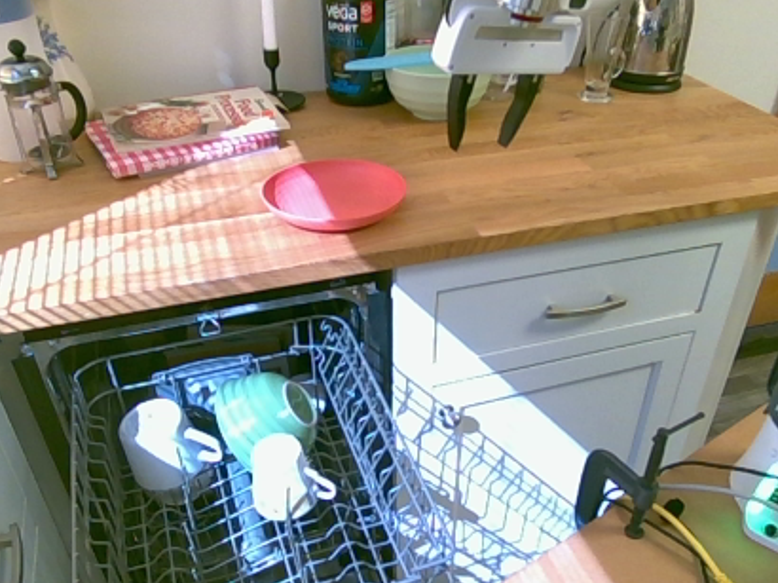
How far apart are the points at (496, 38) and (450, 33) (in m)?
0.06
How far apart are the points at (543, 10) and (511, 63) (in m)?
0.07
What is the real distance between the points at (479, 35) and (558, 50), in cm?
13.5
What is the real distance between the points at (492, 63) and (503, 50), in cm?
2.0
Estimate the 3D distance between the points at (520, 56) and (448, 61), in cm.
10.9
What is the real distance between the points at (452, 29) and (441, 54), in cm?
2.9
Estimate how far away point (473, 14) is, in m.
0.80
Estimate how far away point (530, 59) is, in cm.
88.7
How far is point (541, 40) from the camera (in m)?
0.88
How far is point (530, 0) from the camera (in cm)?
80.6
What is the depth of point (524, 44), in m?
0.87
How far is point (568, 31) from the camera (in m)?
0.89
